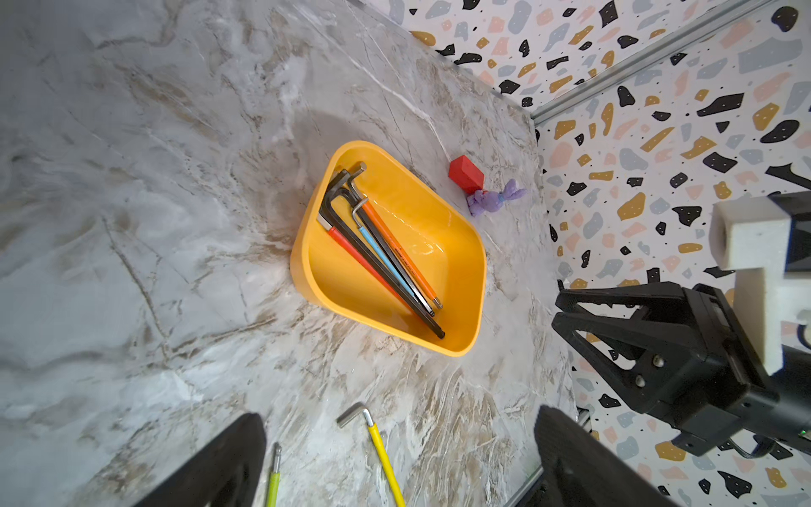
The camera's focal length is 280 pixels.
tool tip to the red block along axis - 39.7 centimetres
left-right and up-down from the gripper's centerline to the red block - 10.3 centimetres to the right and 0.2 centimetres up
